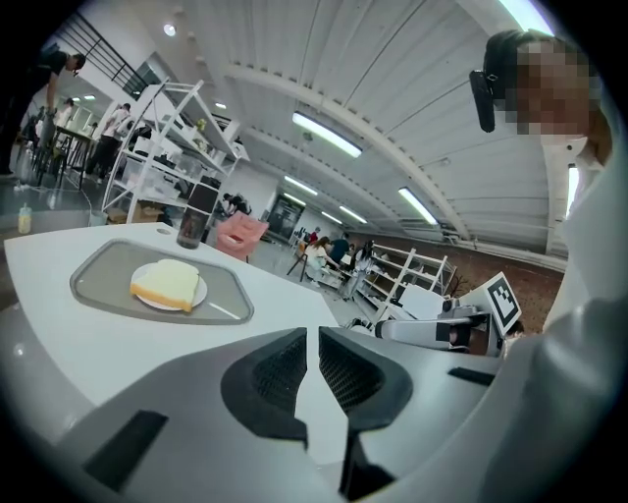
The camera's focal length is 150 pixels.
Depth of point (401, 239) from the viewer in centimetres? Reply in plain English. Along the camera's viewing axis, point (401, 239) is 470 centimetres out.
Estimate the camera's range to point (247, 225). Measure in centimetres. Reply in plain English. Point (247, 225) has a depth from the camera of 249 centimetres.
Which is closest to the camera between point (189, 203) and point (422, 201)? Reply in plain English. From the camera's viewpoint, the closer of point (189, 203) and point (422, 201) is point (189, 203).
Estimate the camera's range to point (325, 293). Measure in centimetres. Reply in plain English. Measured from the camera, point (325, 293) is 343 centimetres away.
